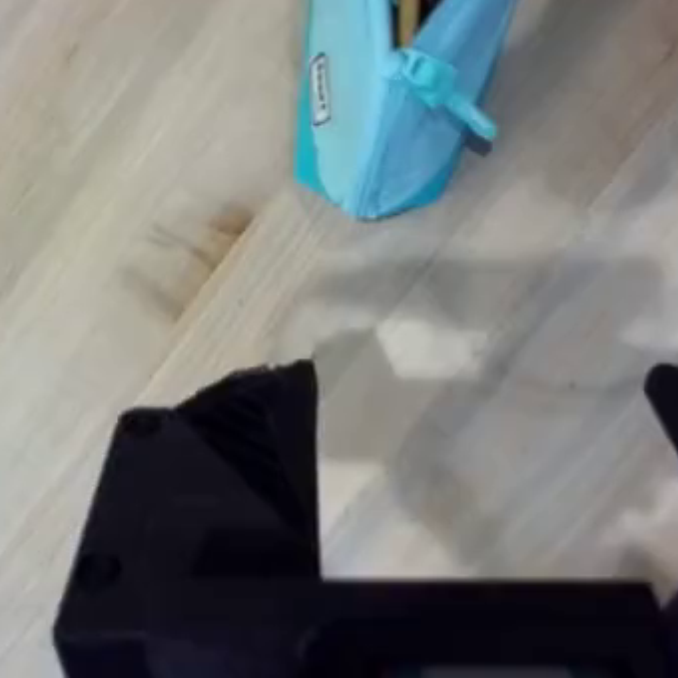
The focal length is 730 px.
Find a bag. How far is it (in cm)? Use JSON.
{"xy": [389, 102], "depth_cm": 30.0}
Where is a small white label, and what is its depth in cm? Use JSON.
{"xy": [318, 68], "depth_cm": 35.0}
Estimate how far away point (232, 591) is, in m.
0.103
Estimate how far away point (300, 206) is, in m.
0.396
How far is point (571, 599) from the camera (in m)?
0.097
